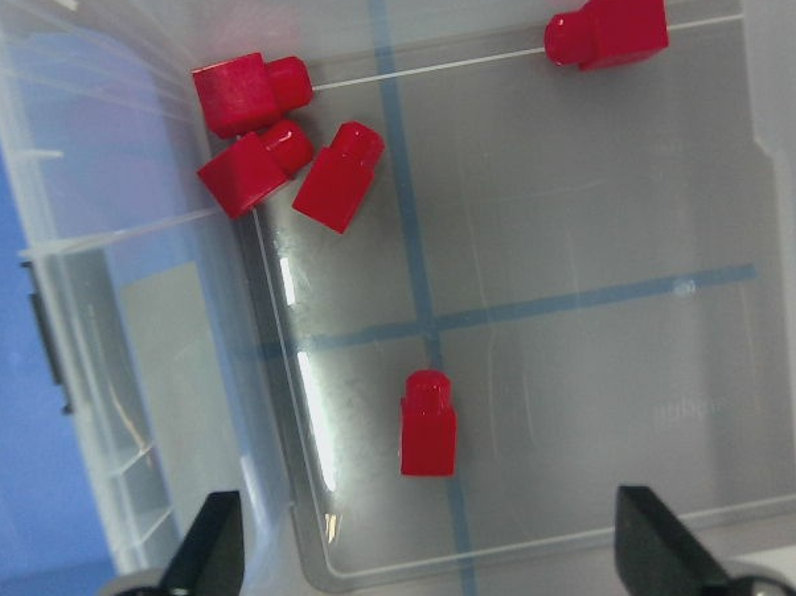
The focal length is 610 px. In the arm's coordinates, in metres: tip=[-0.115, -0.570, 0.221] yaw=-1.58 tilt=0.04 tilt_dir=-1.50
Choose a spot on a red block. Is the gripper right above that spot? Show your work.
Red block: pixel (619, 28)
Going straight down, the gripper lands at: (388, 337)
Gap right in the picture ~ 0.120 m
Gap up in the picture ~ 0.169 m
Picture right, in the arm's axes = (cos(yaw), sin(yaw)) = (cos(-1.58), sin(-1.58)) = (-0.009, -1.000)
Picture up, in the arm's axes = (-sin(yaw), cos(yaw)) = (1.000, -0.009)
Move = gap right * picture right + gap up * picture up = 0.120 * (-0.009, -1.000) + 0.169 * (1.000, -0.009) = (0.168, -0.122) m
New position = tip + move = (-0.115, -0.570) + (0.168, -0.122) = (0.053, -0.692) m
Distance to move = sqrt(0.168**2 + (-0.122)**2) = 0.208 m
Lined up (within 0.02 m)? 0.208 >= 0.02, so no
